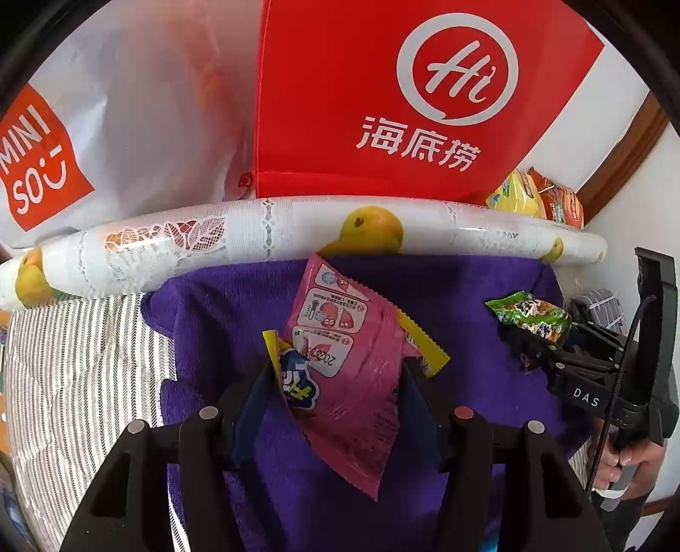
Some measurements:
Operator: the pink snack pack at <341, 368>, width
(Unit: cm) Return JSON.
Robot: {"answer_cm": 5.1}
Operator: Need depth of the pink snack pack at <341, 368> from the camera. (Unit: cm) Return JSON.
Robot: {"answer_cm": 10.1}
